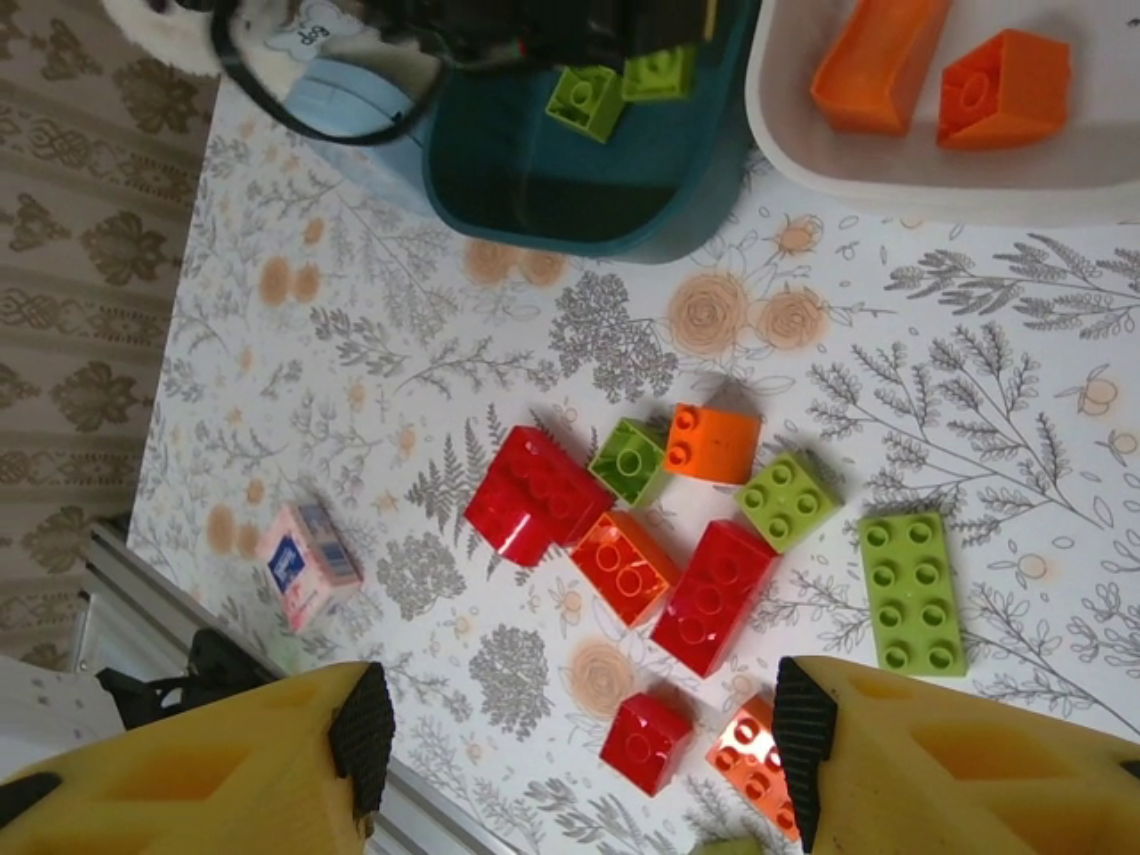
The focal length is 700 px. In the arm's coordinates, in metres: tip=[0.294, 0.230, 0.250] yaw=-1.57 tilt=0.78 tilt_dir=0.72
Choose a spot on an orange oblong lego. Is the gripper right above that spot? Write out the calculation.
Orange oblong lego: at (873, 72)
Where the gripper would land: (882, 567)
Error right in the image ≈ 0.014 m
Error up in the image ≈ 0.195 m
Image right, in the arm's axes = (cos(yaw), sin(yaw)) = (cos(-1.57), sin(-1.57)) = (0.001, -1.000)
Image up, in the arm's axes = (-sin(yaw), cos(yaw)) = (1.000, 0.001)
Move = error right × image right + error up × image up = 0.014 × (0.001, -1.000) + 0.195 × (1.000, 0.001) = (0.195, -0.014) m
New position = tip + move = (0.294, 0.230) + (0.195, -0.014) = (0.489, 0.216) m
Distance to move = √(0.195² + (-0.014)²) = 0.196 m
Lined up (within 0.02 m)? 0.196 ≥ 0.02, so no
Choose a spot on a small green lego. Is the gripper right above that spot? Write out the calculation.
Small green lego: at (903, 547)
Where the gripper would land: (882, 567)
Error right in the image ≈ 0.008 m
Error up in the image ≈ 0.007 m
Image right, in the arm's axes = (cos(yaw), sin(yaw)) = (cos(-1.57), sin(-1.57)) = (0.001, -1.000)
Image up, in the arm's axes = (-sin(yaw), cos(yaw)) = (1.000, 0.001)
Move = error right × image right + error up × image up = 0.008 × (0.001, -1.000) + 0.007 × (1.000, 0.001) = (0.007, -0.008) m
New position = tip + move = (0.294, 0.230) + (0.007, -0.008) = (0.301, 0.222) m
Distance to move = √(0.007² + (-0.008)²) = 0.011 m
Lined up (within 0.02 m)? 0.011 < 0.02, so yes
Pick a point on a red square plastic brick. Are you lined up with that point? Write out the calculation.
Red square plastic brick: at (647, 740)
Where the gripper would land: (882, 567)
Error right in the image ≈ -0.105 m
Error up in the image ≈ -0.081 m
Image right, in the arm's axes = (cos(yaw), sin(yaw)) = (cos(-1.57), sin(-1.57)) = (0.001, -1.000)
Image up, in the arm's axes = (-sin(yaw), cos(yaw)) = (1.000, 0.001)
Move = error right × image right + error up × image up = -0.105 × (0.001, -1.000) + (-0.081) × (1.000, 0.001) = (-0.081, 0.105) m
New position = tip + move = (0.294, 0.230) + (-0.081, 0.105) = (0.213, 0.335) m
Distance to move = √((-0.081)² + 0.105²) = 0.133 m
Lined up (within 0.02 m)? 0.133 ≥ 0.02, so no
